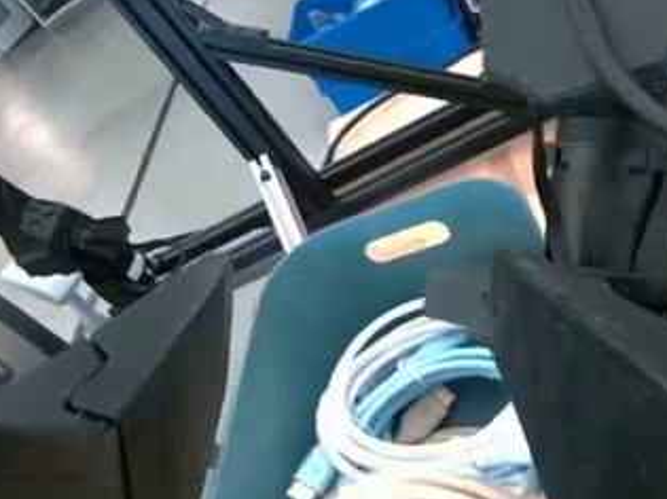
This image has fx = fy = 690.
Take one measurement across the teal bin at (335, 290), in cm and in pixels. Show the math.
Physical size ≈ 22.7 cm
Edges: (207, 497), (473, 181)
Size in pixels = √((473 − 207)² + (497 − 181)²) = 413 px
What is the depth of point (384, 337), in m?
0.45
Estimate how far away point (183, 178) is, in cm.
295.8
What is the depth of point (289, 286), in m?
0.46
